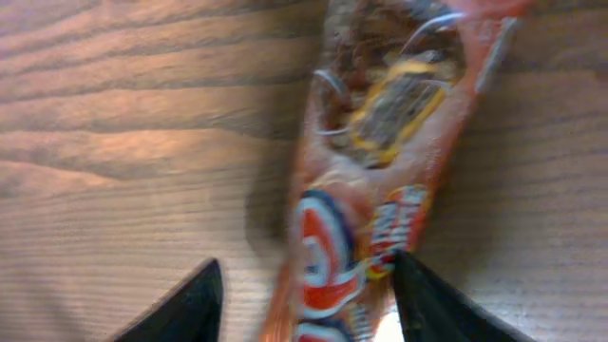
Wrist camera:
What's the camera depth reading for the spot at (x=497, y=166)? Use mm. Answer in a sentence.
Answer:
The spot at (x=497, y=166) sits 88 mm from the camera.
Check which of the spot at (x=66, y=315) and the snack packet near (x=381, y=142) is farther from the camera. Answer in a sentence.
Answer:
Of the spot at (x=66, y=315) and the snack packet near (x=381, y=142), the one with the larger depth is the spot at (x=66, y=315).
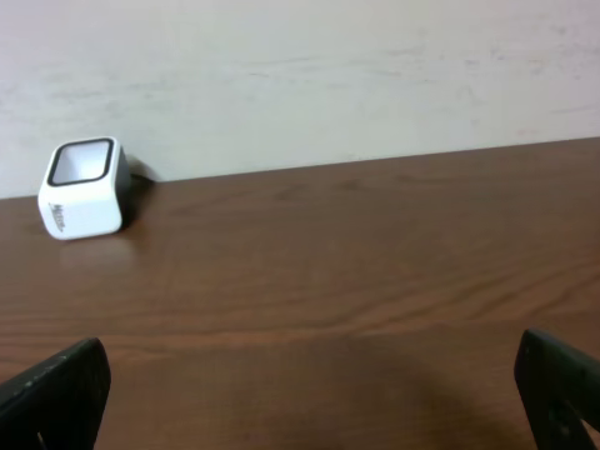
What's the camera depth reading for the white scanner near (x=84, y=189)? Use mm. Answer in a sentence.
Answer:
The white scanner near (x=84, y=189) sits 458 mm from the camera.
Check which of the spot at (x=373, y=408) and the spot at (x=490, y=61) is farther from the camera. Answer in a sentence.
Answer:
Of the spot at (x=373, y=408) and the spot at (x=490, y=61), the one with the larger depth is the spot at (x=490, y=61).
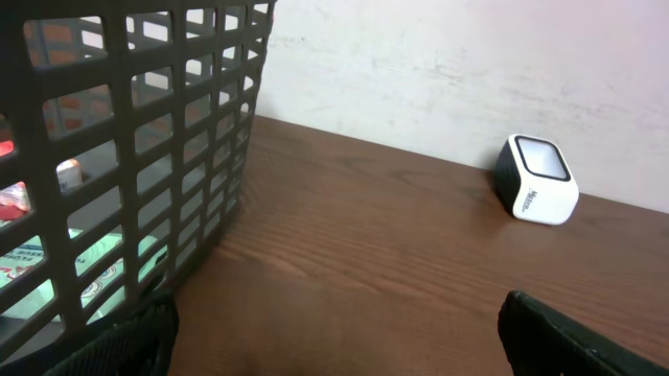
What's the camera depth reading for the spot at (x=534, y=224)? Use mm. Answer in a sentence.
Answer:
The spot at (x=534, y=224) sits 484 mm from the camera.
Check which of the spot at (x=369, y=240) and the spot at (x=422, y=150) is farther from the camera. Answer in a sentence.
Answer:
Of the spot at (x=369, y=240) and the spot at (x=422, y=150), the one with the larger depth is the spot at (x=422, y=150).
